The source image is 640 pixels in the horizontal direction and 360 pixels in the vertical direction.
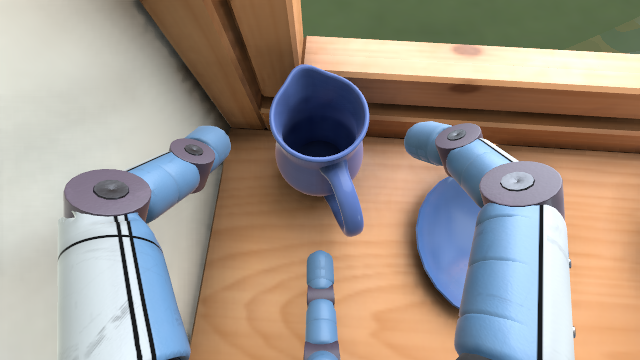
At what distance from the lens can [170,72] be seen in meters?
0.16

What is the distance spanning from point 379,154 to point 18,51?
0.770 feet

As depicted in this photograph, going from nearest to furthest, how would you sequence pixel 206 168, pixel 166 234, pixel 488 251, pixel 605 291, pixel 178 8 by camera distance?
pixel 488 251 → pixel 206 168 → pixel 178 8 → pixel 166 234 → pixel 605 291

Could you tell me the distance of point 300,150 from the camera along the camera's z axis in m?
0.24

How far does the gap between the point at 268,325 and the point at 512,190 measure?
0.690 feet

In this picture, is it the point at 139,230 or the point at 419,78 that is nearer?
the point at 139,230

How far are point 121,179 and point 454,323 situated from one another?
25.3cm

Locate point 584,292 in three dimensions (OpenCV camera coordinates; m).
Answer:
(0.234, 0.100, 0.215)

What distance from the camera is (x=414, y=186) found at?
0.24 meters

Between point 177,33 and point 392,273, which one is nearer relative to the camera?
point 177,33

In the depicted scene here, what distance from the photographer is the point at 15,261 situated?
85 millimetres

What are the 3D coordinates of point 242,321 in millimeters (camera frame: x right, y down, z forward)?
(-66, 121, 208)

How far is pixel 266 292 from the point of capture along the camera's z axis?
0.704 ft

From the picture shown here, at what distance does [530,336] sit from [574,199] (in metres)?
0.29

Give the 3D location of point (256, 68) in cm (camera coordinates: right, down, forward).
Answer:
(-4.9, -8.6, 18.8)

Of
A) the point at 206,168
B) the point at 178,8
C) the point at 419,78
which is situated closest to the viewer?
the point at 206,168

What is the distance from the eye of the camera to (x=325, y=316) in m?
0.14

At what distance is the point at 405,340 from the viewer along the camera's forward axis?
205 millimetres

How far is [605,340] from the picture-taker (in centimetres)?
20.5

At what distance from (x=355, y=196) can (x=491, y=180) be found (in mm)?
81

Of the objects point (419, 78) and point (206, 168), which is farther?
point (419, 78)

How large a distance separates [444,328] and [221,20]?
0.28 metres

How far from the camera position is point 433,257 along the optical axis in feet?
0.72
